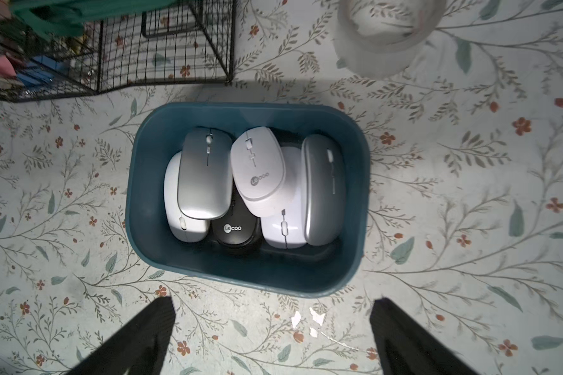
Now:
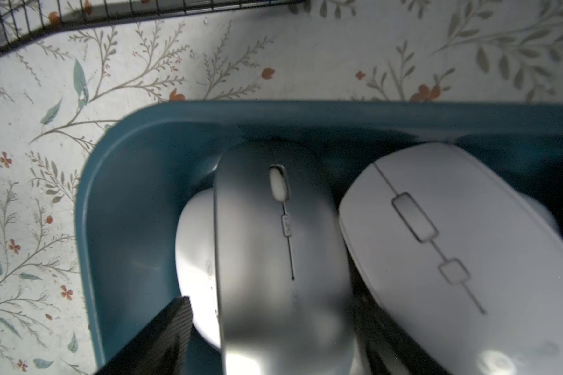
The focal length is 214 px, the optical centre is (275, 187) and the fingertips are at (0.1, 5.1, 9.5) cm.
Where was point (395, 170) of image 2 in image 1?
[249, 133]
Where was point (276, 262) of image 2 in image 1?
[202, 160]
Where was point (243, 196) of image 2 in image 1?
[194, 141]
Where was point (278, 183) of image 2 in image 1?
[209, 139]
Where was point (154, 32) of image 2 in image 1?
[171, 89]
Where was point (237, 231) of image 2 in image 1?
[189, 152]
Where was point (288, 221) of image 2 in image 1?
[209, 149]
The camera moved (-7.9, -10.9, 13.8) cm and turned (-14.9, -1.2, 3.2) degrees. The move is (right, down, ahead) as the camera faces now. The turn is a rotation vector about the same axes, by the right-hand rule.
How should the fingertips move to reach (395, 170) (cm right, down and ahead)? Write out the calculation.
Same point in image 1: (249, 133)
Lens distortion: small
Corrected for the turn = (249, 133) rotated by (14.9, 1.2, -3.2) degrees = (246, 70)
Disparity in x = 246 - 395 = -149 px
Pixels from centre = 246 - 275 = -29 px
Depth = (focal length · move right - pixels from centre · move ahead) / disparity = (214 · (-7.9) - (-29) · 13.8) / (-149) = (-1690.6 - (-400.2)) / (-149) = -1290.4 / (-149) = 8.7 cm
Right of the camera = (x - centre x) · depth / focal length = (395 - 275) · 8.7 / 214 = 4.9 cm
Down from the camera = (y - centre y) · depth / focal length = (170 - 187) · 8.7 / 214 = -0.7 cm
From the fingertips = (right, down, depth) - fingertips = (4.9, -0.7, 8.7) - (0.1, 5.1, 9.5) = (4.8, -5.8, -0.8) cm
Between the fingers? no
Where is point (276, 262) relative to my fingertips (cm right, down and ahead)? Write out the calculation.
Same point in image 1: (202, 160)
Lens distortion: small
Corrected for the turn = (202, 160) rotated by (14.9, 1.2, -3.2) degrees = (199, 105)
Disparity in y = 105 - 262 = -157 px
Pixels from centre = 105 - 187 = -82 px
Depth = (focal length · move down - pixels from centre · move ahead) / disparity = (214 · (-10.9) - (-82) · 13.8) / (-157) = (-2332.6 - (-1131.6)) / (-157) = -1201 / (-157) = 7.6 cm
Right of the camera ≈ 0.0 cm
Down from the camera ≈ 2.5 cm
From the fingertips = (right, down, depth) - fingertips = (0.0, 2.5, 7.6) - (0.1, 5.1, 9.5) = (-0.1, -2.6, -1.9) cm
Between the fingers? no
